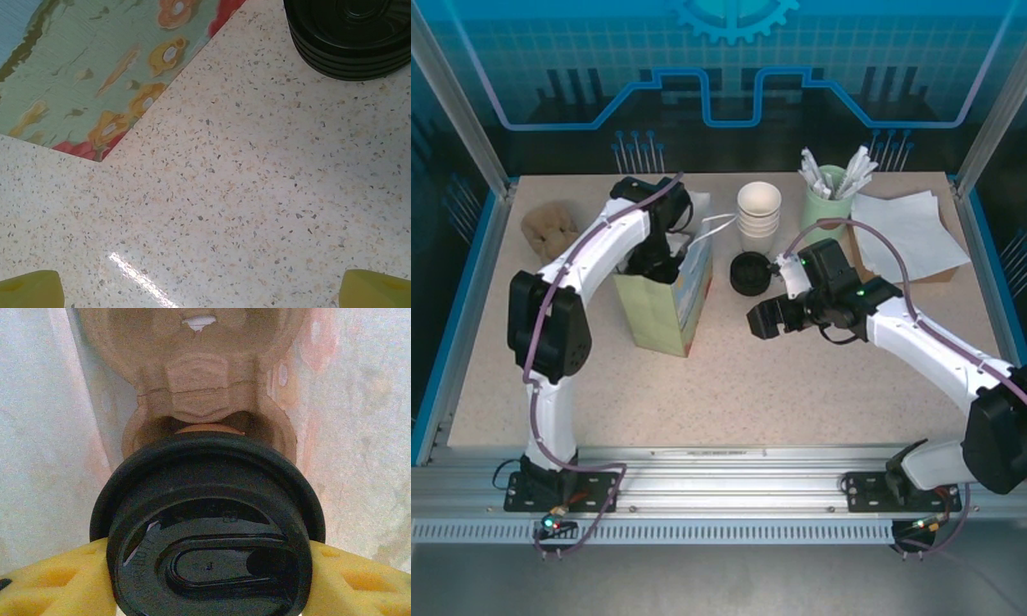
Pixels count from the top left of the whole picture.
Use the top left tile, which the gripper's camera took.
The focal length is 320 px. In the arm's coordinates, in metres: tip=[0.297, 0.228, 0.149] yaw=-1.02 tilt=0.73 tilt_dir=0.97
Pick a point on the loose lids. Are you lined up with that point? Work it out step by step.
Loose lids: pixel (367, 15)
Going straight down, the gripper lands at: (268, 254)
Gap right in the picture ≈ 0.070 m
Gap up in the picture ≈ 0.137 m
Picture right, in the arm's axes = (cos(yaw), sin(yaw)) = (cos(-1.02), sin(-1.02)) = (0.523, -0.852)
Picture up, in the arm's axes = (-sin(yaw), cos(yaw)) = (0.852, 0.523)
Move = gap right × picture right + gap up × picture up = 0.070 × (0.523, -0.852) + 0.137 × (0.852, 0.523) = (0.153, 0.012) m
Goal = tip + move = (0.297, 0.228) + (0.153, 0.012) = (0.450, 0.240) m
Distance to move = √(0.153² + 0.012²) = 0.153 m
Lined up (within 0.02 m)? 0.153 ≥ 0.02, so no
